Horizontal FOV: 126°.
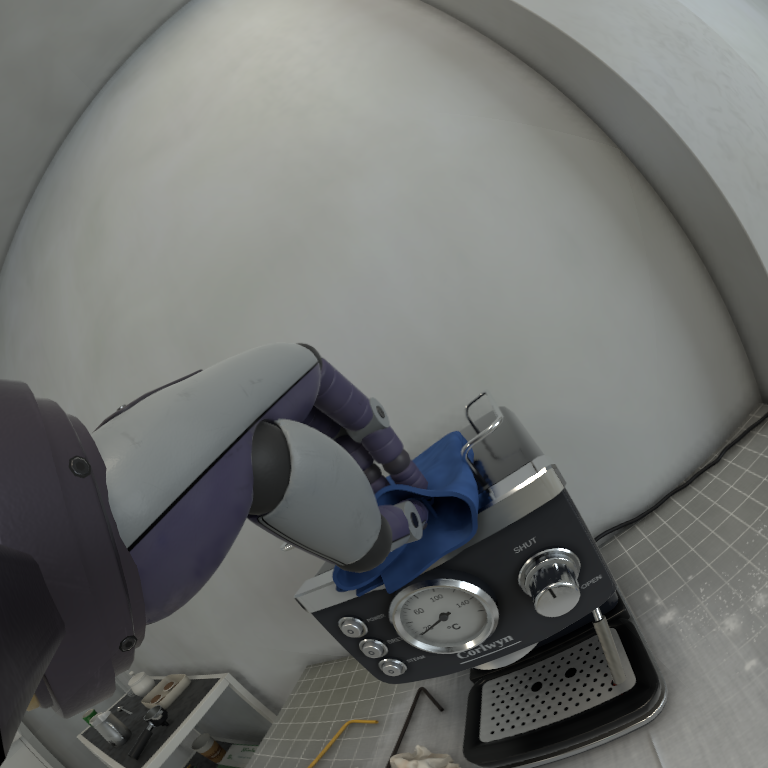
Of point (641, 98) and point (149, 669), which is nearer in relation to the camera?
point (641, 98)

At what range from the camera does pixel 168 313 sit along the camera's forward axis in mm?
561

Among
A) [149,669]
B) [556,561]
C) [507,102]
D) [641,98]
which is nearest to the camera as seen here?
[556,561]

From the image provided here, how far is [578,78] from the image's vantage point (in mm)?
318

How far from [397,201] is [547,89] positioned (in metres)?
0.34

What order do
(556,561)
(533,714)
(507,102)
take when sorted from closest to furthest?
(556,561) < (533,714) < (507,102)

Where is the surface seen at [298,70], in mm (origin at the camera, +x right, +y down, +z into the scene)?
(-166, -608, 466)

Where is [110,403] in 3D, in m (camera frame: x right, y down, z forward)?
(-0.627, 0.045, 0.625)

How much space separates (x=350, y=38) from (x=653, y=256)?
26.53 inches

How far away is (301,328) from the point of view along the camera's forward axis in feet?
1.65

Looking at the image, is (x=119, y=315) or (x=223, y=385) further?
(x=119, y=315)

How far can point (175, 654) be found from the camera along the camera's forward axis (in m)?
0.69

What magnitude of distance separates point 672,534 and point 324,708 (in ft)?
2.00

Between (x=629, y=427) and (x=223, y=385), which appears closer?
(x=223, y=385)

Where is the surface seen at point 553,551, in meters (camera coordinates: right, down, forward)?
(0.097, 0.096, 0.167)

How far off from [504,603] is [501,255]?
1.345ft

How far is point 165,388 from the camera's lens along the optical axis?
75 millimetres

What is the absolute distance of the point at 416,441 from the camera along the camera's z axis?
479 mm

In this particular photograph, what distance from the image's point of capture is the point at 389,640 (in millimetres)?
202

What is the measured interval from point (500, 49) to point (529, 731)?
934mm

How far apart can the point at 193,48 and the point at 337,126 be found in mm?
649

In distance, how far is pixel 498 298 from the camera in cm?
43.9

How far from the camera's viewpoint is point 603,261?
39.9 cm
